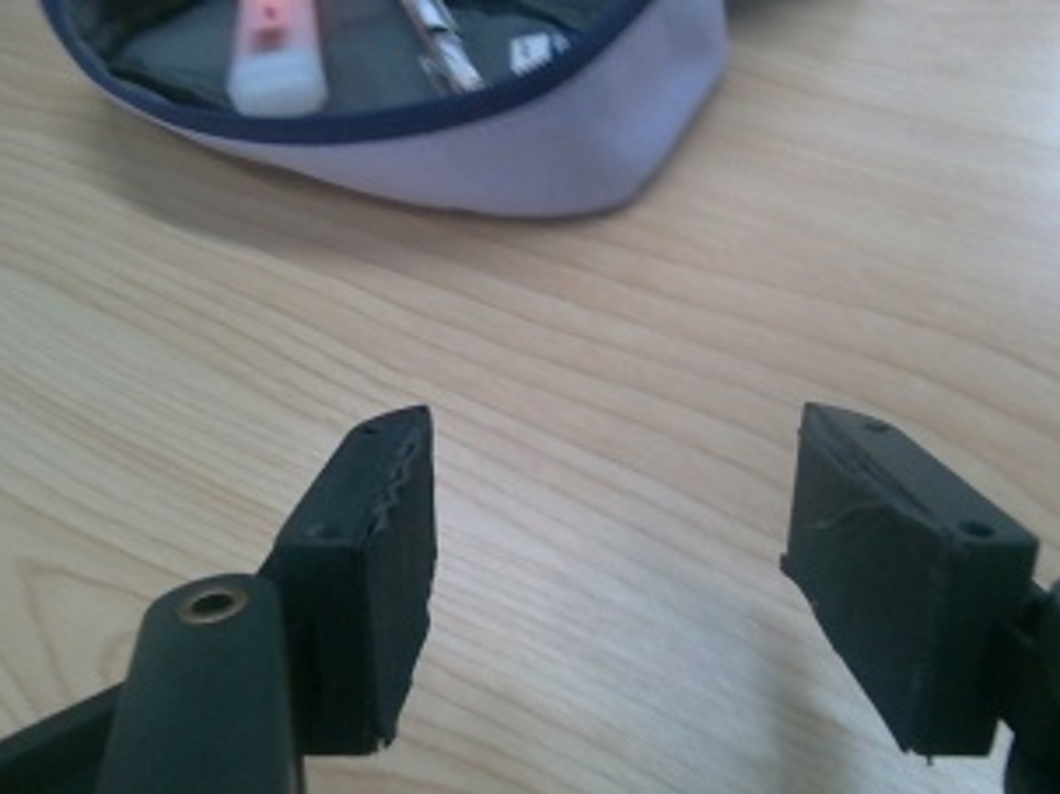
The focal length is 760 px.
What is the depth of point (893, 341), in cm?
15.6
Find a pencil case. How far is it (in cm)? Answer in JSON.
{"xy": [540, 148], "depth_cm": 17.3}
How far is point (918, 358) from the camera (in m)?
0.15
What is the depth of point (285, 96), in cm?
20.5
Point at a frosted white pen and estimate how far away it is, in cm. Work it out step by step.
Location: (278, 78)
Endpoints: (232, 57), (320, 57)
Span in pixels = 320 - 232 = 88 px
Physical span: about 2.5 cm
Depth = focal length * physical span / span in pixels = 760 * 2.5 / 88 = 21.6 cm
